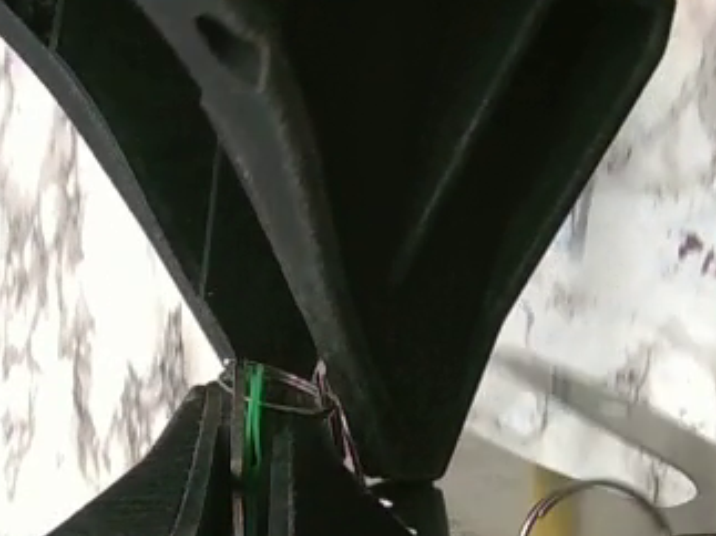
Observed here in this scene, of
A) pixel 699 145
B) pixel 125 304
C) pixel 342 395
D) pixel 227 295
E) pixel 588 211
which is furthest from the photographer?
pixel 125 304

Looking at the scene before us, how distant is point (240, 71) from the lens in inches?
3.79

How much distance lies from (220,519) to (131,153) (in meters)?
0.07

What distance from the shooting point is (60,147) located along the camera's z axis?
589 mm

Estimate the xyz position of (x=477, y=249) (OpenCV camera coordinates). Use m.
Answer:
(0.018, -0.003, 0.135)

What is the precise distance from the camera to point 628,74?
12.4cm

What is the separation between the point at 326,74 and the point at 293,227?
20mm

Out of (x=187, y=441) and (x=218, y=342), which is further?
(x=218, y=342)

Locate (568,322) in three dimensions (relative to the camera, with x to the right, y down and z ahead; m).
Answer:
(0.088, 0.023, 0.371)

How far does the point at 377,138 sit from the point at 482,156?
20mm

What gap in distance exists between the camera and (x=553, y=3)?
4.42 inches

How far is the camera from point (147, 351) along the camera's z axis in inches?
20.53

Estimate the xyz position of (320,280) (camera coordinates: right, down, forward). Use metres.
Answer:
(-0.005, 0.002, 0.116)

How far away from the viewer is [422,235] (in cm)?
12.6

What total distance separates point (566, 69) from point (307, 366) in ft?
0.23

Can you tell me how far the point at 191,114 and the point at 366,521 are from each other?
0.271 feet

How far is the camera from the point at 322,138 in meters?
0.11

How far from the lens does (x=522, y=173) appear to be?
13.5 cm

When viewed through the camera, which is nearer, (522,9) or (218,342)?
(522,9)

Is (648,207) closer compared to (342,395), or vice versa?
(342,395)

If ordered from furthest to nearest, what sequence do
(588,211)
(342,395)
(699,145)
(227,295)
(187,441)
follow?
(588,211) → (699,145) → (227,295) → (342,395) → (187,441)

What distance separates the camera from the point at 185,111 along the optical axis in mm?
144

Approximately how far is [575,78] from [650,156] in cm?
24.5
